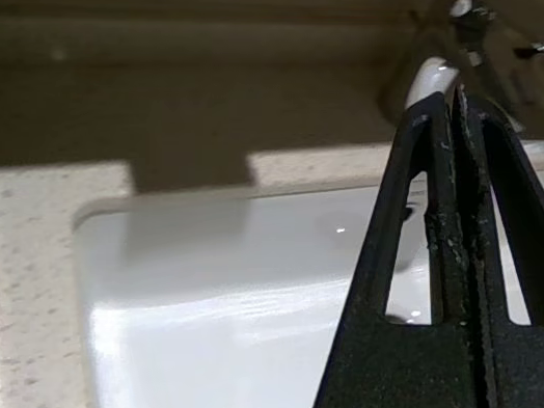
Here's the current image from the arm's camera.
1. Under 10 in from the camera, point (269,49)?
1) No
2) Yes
1) No
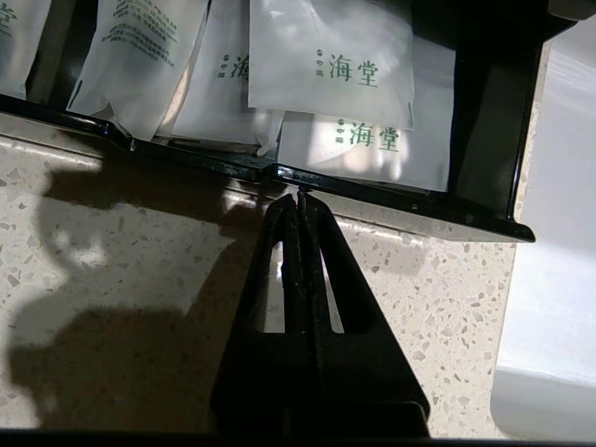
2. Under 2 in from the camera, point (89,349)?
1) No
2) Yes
1) No
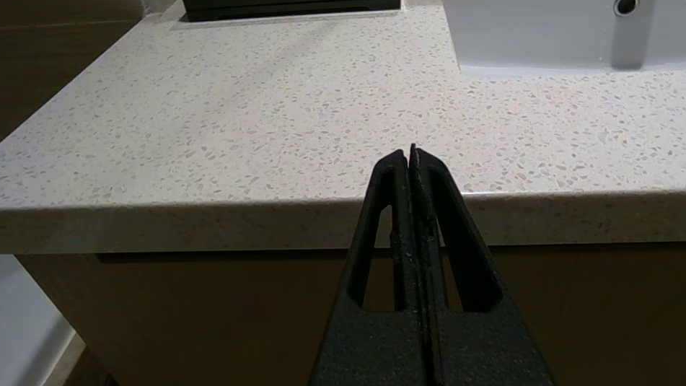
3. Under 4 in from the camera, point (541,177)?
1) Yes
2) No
2) No
